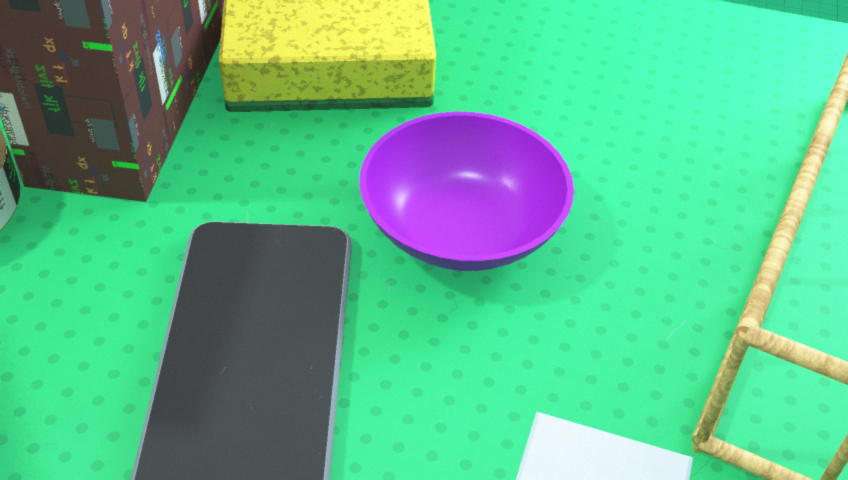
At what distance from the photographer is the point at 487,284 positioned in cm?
47.3

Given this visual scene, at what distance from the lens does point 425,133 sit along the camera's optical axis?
50.7 cm

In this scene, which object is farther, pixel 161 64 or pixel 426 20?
pixel 426 20

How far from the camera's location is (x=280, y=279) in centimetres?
45.9

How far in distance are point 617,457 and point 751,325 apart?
0.07 metres

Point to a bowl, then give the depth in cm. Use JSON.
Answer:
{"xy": [466, 189], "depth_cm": 50.8}

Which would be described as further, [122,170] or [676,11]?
[676,11]

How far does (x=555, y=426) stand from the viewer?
0.37 metres

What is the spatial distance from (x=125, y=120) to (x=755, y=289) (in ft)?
0.90

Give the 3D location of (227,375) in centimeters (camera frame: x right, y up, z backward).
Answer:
(-8.0, -5.5, -42.4)

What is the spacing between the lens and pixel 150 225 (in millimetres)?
490

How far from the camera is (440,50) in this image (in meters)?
0.59

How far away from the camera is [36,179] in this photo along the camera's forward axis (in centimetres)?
49.8

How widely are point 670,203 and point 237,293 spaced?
8.44 inches

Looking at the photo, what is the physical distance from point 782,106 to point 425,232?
8.69 inches

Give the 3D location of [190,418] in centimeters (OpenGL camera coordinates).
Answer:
(-9.1, -7.0, -40.9)

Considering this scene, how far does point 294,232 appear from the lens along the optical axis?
0.48 m

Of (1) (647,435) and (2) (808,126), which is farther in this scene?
(2) (808,126)
